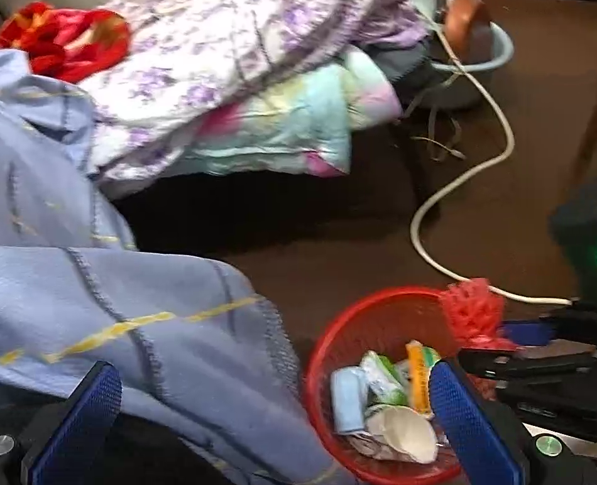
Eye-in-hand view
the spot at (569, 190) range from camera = 63.3 cm
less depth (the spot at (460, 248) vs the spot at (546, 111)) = the spot at (460, 248)
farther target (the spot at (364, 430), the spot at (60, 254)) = the spot at (364, 430)
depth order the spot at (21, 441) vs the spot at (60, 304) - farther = the spot at (60, 304)
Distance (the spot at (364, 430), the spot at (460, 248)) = 38.4 cm
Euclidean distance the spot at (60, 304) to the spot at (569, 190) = 82.6 cm
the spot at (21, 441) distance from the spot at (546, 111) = 103.1 cm
